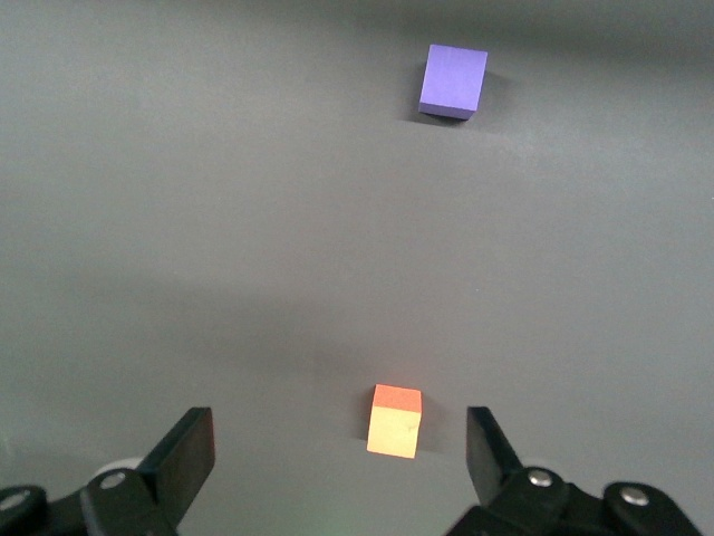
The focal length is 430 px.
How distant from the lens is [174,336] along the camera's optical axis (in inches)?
23.54

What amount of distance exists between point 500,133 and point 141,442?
25.74 inches

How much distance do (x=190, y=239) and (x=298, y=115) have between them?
0.216 m

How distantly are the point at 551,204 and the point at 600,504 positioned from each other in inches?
18.37

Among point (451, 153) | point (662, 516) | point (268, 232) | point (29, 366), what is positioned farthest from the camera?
point (29, 366)

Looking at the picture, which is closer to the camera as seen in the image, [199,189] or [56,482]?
[199,189]

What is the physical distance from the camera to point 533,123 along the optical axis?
1.648 feet

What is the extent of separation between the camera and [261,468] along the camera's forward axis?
616mm

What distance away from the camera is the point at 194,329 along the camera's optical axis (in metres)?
0.593

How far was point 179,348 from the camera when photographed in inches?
23.64

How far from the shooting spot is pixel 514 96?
0.500 meters

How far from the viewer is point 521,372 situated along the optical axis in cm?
55.1

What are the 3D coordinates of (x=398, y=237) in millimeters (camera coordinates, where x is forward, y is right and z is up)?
(542, 49, 41)

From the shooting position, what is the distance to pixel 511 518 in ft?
0.298

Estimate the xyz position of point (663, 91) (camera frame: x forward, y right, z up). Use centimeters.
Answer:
(48.1, 34.2, 20.1)

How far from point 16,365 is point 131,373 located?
183 mm

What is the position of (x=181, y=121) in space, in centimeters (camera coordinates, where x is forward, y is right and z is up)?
(54.9, -22.8, 19.0)

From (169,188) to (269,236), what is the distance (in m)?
0.148

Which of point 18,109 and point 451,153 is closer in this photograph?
point 451,153

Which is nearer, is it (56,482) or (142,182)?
(142,182)

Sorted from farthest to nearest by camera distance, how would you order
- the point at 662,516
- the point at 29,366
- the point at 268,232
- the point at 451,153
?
the point at 29,366, the point at 268,232, the point at 451,153, the point at 662,516

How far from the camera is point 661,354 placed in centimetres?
52.7

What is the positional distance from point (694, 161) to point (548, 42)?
215 mm
